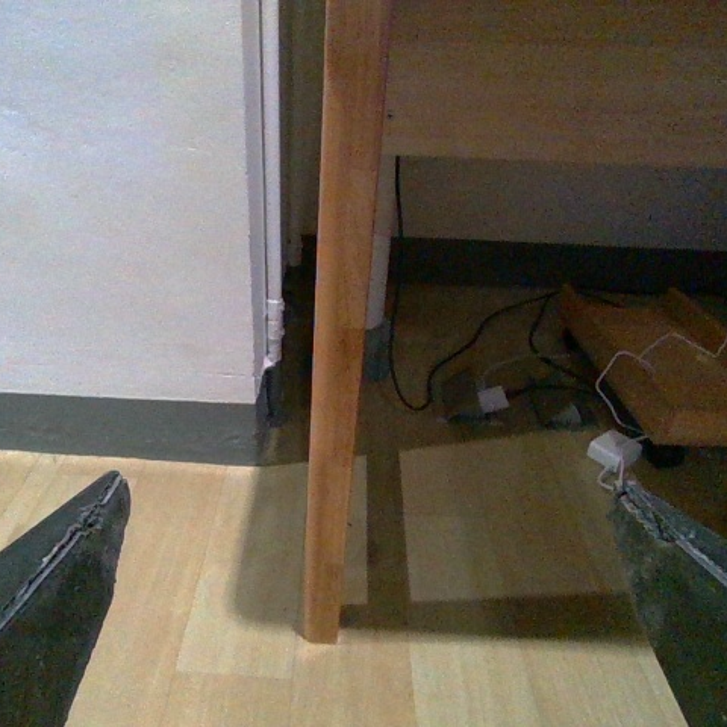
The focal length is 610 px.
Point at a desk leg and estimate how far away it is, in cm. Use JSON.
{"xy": [338, 303], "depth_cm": 42.4}
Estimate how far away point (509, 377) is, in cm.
111.2
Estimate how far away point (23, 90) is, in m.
0.632
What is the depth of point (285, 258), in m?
1.015
